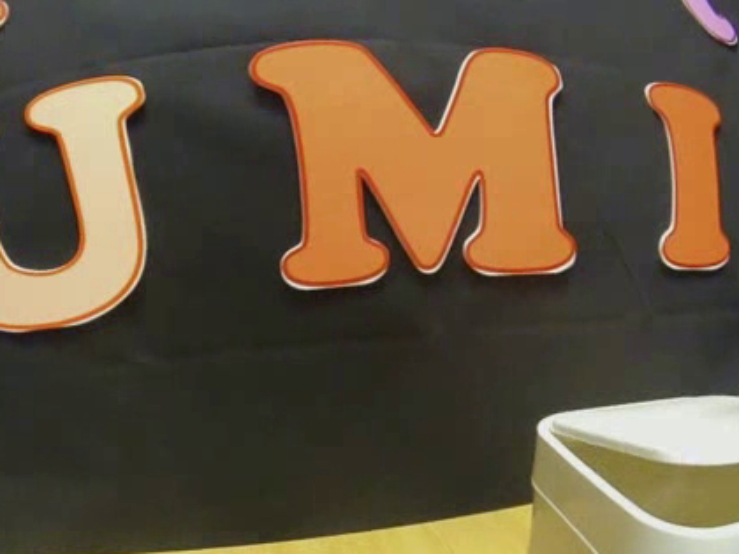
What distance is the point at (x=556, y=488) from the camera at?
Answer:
I'd say 31.3cm.
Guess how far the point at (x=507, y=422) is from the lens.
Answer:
Estimated at 66.5cm.
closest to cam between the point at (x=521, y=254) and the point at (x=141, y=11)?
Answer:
That's the point at (x=141, y=11).
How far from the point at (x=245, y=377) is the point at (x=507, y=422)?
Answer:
Somewhere around 32.9cm.
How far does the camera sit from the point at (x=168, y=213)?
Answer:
The depth is 54.2cm.
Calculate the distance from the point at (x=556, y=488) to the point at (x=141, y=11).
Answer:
Roughly 62.2cm in a straight line.
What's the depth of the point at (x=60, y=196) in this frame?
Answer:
Its depth is about 51.5cm.
